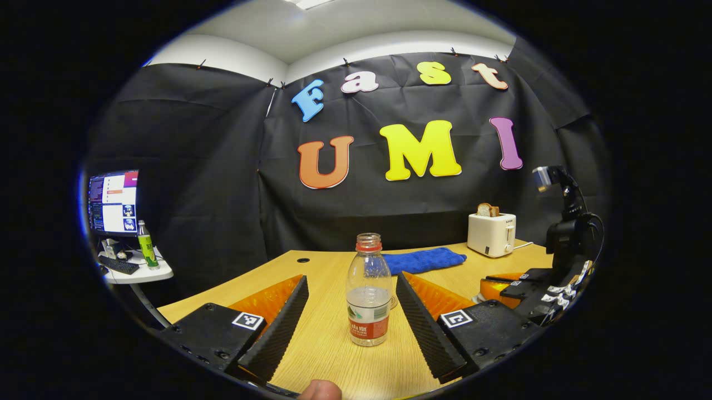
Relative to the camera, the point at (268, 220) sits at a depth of 76.4 cm.
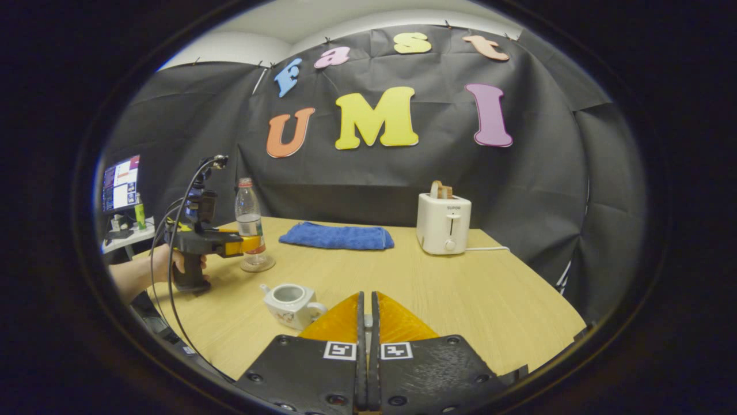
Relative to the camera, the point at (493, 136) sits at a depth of 51.1 cm.
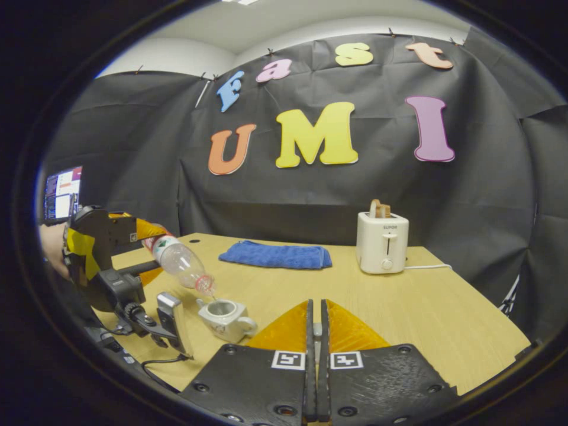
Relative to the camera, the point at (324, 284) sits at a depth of 43.0 cm.
